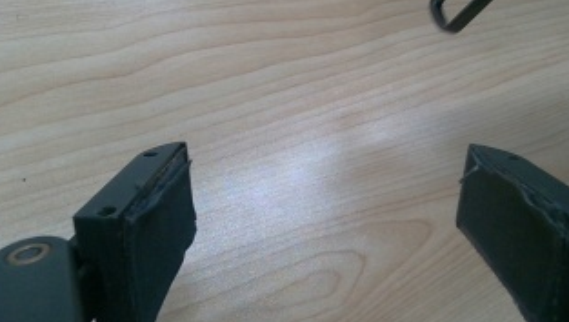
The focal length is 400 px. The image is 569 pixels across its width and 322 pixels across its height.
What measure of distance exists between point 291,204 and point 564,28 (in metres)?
0.262

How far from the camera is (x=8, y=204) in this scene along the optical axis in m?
0.134

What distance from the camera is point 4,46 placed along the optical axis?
0.163m

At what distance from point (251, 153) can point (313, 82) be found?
0.053m

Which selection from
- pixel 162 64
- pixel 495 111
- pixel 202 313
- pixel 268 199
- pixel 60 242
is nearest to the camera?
pixel 60 242

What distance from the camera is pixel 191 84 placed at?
176 millimetres

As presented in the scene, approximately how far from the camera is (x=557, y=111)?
9.02 inches

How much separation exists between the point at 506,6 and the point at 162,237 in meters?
0.289

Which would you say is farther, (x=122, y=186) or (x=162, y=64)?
(x=162, y=64)

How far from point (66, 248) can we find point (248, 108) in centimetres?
11.2

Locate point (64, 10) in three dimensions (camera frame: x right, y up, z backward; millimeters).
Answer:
(-96, 66, -179)

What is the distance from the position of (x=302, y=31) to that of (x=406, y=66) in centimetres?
6.0

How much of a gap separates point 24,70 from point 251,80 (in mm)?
90

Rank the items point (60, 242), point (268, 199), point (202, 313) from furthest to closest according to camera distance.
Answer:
point (268, 199) → point (202, 313) → point (60, 242)

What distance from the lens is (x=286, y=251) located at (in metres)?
0.148

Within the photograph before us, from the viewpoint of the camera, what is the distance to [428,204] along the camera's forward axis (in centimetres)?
17.3

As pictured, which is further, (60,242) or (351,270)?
(351,270)

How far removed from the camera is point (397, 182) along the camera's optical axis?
0.575 ft

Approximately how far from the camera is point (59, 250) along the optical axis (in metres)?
0.074

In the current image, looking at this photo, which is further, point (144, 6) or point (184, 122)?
point (144, 6)

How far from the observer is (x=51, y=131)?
0.492ft

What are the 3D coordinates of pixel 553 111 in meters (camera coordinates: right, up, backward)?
(0.161, 0.029, -0.228)

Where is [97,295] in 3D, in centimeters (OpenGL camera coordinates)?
(-3.6, -2.6, -7.7)
